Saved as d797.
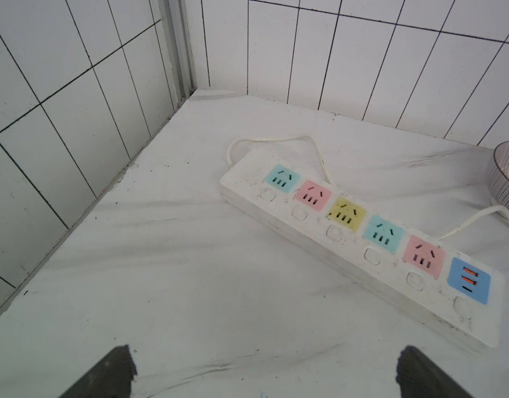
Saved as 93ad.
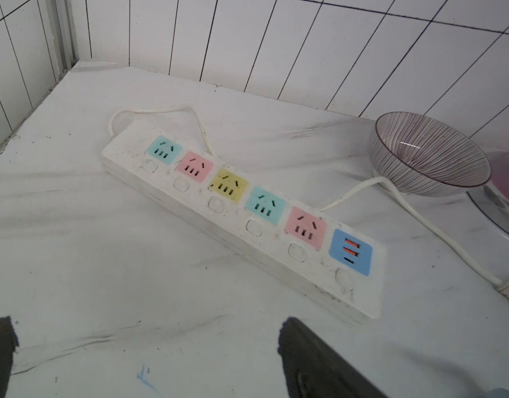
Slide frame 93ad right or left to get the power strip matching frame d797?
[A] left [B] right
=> [B]
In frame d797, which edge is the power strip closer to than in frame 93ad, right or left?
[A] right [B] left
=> [A]
